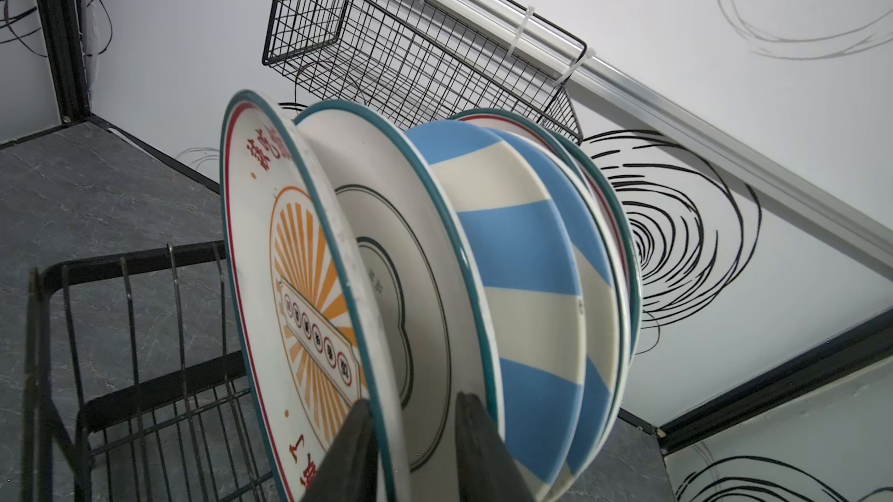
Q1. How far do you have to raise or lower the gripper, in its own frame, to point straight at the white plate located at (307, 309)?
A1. 27 millimetres down

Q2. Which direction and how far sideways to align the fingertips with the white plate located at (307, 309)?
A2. 55 millimetres left

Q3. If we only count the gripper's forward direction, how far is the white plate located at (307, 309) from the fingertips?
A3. 71 millimetres

